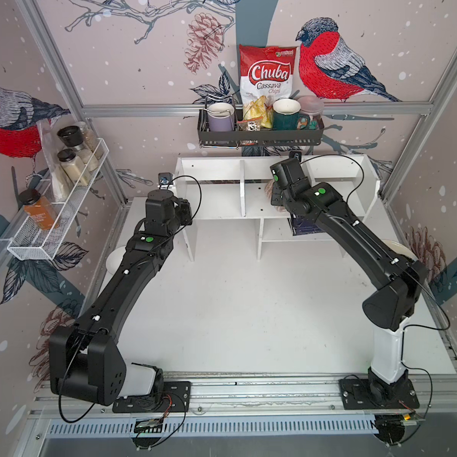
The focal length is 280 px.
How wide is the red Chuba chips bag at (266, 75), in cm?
16.8
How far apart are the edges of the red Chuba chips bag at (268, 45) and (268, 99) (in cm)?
14.3
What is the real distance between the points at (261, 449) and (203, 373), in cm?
23.5
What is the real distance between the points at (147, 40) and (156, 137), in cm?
33.1
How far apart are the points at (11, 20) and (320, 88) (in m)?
0.879
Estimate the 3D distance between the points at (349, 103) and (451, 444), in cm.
101.1
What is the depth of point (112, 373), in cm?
42.6
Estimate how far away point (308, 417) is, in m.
0.722
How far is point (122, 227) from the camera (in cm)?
114.9
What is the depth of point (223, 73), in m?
0.901
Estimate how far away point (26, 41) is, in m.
0.734
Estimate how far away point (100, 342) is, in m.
0.407
